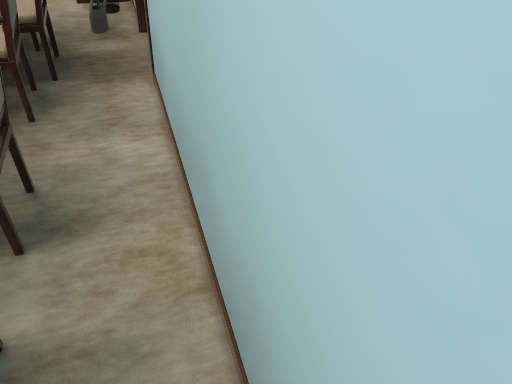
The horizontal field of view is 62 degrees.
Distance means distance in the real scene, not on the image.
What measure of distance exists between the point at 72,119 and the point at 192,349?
1.865 metres

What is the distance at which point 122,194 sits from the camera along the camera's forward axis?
228.0cm

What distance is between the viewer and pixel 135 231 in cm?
208.3

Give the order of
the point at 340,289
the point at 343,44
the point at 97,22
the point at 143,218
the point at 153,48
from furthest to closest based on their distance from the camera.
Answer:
the point at 97,22 > the point at 153,48 > the point at 143,218 > the point at 340,289 > the point at 343,44

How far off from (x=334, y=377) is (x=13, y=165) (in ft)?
7.669

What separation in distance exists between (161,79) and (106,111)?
18.58 inches

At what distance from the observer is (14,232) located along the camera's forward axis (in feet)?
6.065

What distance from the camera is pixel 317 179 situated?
2.040 ft

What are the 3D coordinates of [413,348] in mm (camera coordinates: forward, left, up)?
(452, -168, -167)

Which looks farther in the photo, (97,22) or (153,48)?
(97,22)

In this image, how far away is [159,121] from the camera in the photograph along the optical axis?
111.90 inches

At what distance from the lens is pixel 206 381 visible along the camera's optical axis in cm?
154.7

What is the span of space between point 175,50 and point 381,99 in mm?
1613

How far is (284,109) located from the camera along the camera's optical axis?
705 mm

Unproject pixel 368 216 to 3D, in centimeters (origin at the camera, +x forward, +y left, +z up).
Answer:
(49.8, -13.2, -2.9)

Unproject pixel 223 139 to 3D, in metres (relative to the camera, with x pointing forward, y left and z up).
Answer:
(1.208, 0.093, 0.149)

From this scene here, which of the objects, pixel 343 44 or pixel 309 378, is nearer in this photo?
pixel 343 44

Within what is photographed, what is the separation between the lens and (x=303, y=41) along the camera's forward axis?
0.592m

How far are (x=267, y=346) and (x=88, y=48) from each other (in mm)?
3369

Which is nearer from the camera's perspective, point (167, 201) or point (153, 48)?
point (167, 201)

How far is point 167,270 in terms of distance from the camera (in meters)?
1.915

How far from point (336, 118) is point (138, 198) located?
1.879 meters

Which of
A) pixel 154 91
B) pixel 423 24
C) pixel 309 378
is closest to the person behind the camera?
pixel 423 24
